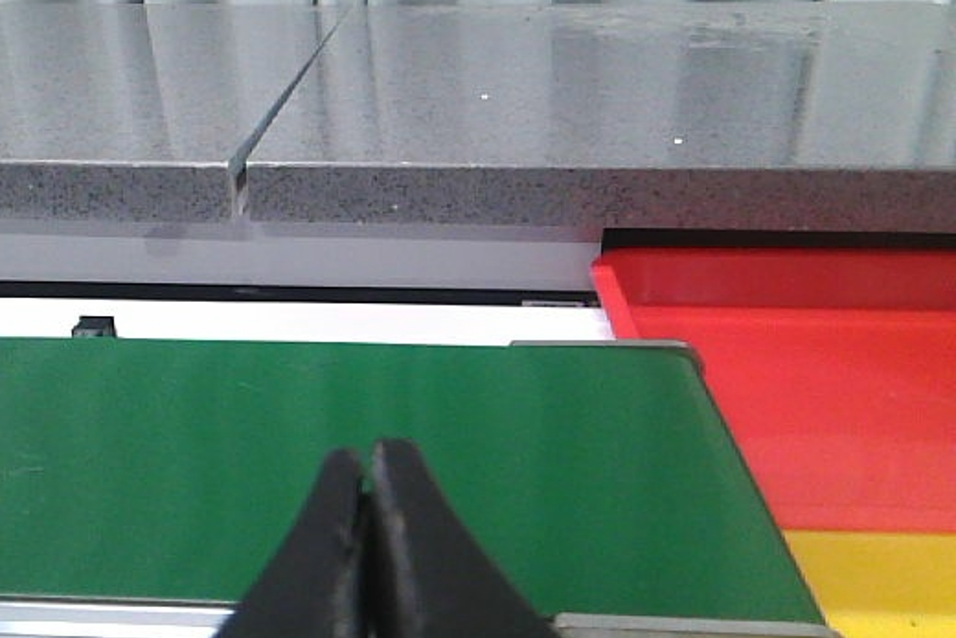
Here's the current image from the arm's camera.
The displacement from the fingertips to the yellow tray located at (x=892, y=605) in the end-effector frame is eight inches to the right, seven inches down and seven inches forward.
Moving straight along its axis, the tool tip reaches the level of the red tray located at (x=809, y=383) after thirteen inches.
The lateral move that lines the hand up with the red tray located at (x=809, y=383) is nine inches to the right.
